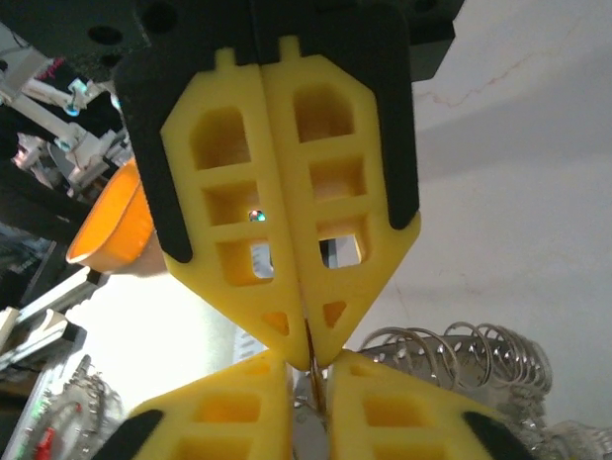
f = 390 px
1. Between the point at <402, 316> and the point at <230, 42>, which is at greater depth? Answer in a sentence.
The more distant is the point at <402, 316>.
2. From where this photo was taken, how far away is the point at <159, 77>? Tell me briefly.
Somewhere near 6.8 cm.
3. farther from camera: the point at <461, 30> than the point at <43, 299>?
no
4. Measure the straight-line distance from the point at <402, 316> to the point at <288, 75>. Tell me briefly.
Roughly 25.8 cm in a straight line.
